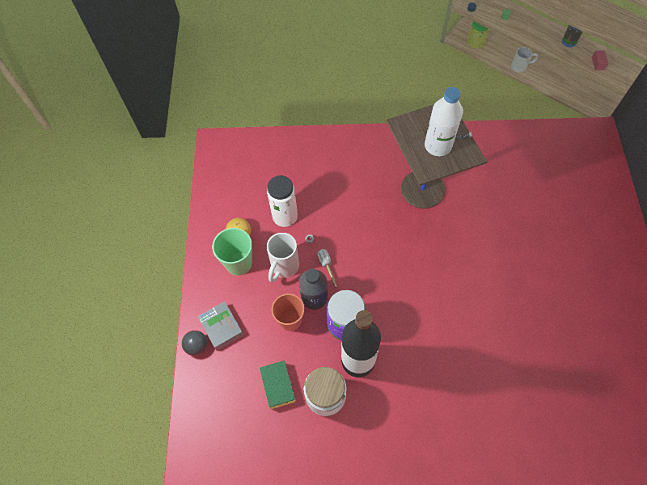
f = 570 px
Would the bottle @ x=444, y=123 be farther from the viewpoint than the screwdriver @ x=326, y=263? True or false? false
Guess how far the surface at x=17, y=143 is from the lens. 2.43 m
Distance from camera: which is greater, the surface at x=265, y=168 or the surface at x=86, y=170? the surface at x=86, y=170
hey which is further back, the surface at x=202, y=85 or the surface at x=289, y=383 the surface at x=202, y=85
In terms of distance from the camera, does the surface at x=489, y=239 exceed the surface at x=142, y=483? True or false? false
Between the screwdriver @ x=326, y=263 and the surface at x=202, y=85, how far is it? 1.50 m
